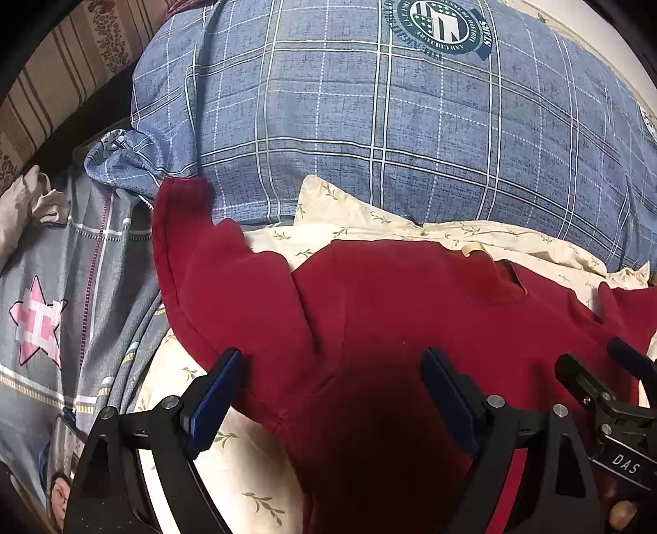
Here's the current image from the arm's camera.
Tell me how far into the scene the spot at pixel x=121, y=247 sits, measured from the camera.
about 28.4 cm
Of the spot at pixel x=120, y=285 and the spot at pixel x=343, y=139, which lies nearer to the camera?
the spot at pixel x=120, y=285
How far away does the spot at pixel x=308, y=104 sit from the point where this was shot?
about 39.4 cm
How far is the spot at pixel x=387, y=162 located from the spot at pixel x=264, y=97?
about 27.0 cm
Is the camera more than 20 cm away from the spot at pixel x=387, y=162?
yes
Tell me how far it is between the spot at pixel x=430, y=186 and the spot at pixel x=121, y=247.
about 51.2 cm
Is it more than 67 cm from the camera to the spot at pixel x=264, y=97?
no
